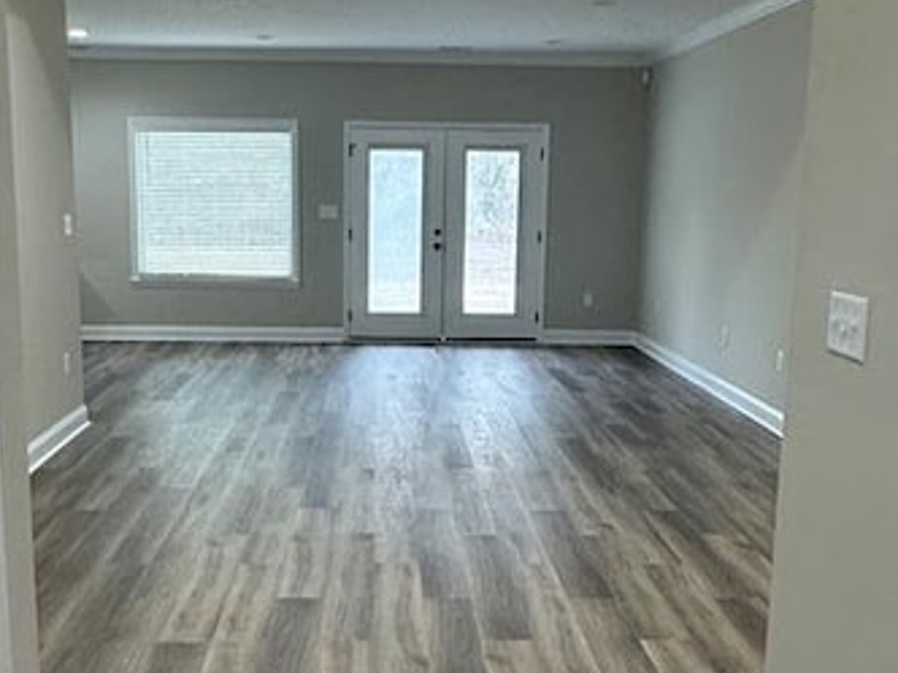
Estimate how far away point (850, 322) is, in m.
2.014
